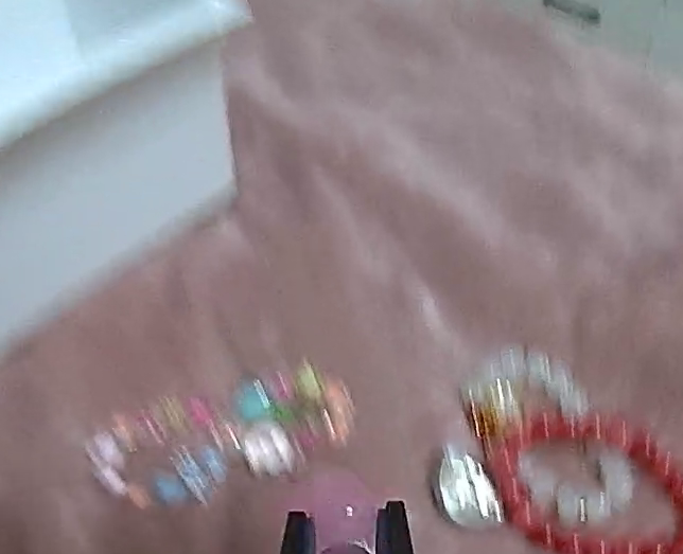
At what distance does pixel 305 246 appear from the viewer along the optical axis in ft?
0.879

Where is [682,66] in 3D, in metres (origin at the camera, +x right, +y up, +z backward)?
(0.656, 0.431, -1.103)

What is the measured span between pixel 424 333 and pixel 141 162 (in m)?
0.127

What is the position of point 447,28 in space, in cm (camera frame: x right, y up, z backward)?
(6.4, 15.5, -38.0)

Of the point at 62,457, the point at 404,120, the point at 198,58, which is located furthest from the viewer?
the point at 404,120

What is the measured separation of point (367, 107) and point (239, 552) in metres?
0.225

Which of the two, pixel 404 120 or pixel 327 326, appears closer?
pixel 327 326

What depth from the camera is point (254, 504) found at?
0.196 metres

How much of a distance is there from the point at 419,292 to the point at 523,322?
0.139ft

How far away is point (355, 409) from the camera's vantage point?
0.220m

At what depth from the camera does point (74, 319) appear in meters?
0.239

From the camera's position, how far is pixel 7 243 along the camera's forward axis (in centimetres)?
21.3

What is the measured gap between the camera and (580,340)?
0.238 metres

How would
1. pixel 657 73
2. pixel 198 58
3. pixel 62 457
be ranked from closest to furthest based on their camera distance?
pixel 62 457 < pixel 198 58 < pixel 657 73

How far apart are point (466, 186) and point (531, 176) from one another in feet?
0.111

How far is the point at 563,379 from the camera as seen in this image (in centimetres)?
22.8

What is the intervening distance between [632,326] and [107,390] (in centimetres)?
19.9

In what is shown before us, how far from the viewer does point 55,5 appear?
0.321 m

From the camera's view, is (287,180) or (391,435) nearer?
(391,435)

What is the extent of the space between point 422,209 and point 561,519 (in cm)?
14.3

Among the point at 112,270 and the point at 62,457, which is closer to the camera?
the point at 62,457

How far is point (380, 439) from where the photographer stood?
0.699 feet

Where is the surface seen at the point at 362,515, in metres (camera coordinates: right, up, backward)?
(0.004, -0.045, -0.118)
